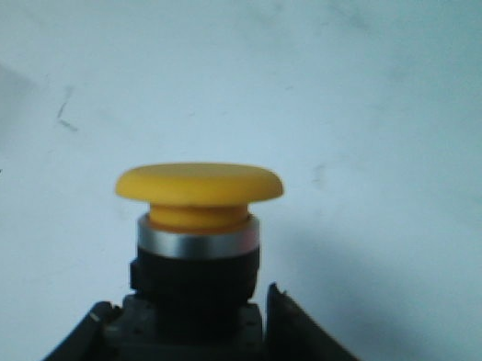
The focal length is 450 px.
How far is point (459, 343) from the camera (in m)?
0.252
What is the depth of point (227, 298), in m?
0.099
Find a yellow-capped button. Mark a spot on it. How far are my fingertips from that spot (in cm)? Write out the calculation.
Where the fingertips would meet: pixel (196, 334), depth ≈ 11.7 cm
Yellow-capped button: pixel (192, 197), depth ≈ 9.1 cm
Forward = object depth - fingertip depth = 9.1 - 11.7 = -2.6 cm
Right of the fingertips ≈ -0.1 cm
Down from the fingertips ≈ -3.5 cm
Total distance = sqrt(forward^2 + right^2 + down^2) = sqrt((-2.6)^2 + (-0.1)^2 + (-3.5)^2) = 4.4 cm
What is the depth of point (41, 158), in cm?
33.5
